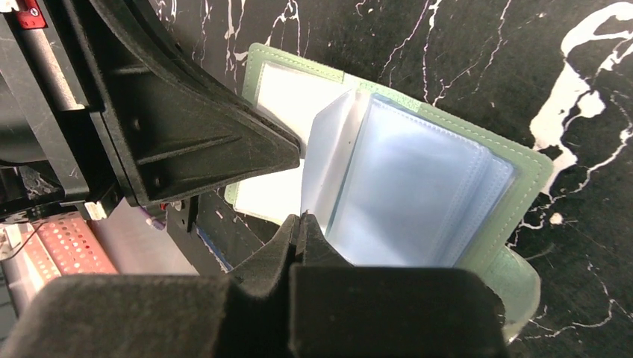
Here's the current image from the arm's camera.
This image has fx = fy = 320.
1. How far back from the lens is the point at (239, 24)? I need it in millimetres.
~226 mm
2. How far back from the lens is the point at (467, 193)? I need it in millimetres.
~138 mm
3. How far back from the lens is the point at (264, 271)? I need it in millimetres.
~80 mm
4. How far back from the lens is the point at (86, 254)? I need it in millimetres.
~639 mm
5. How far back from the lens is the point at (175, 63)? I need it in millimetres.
~144 mm
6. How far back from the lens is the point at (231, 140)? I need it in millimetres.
~159 mm
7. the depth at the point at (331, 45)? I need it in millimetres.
~177 mm
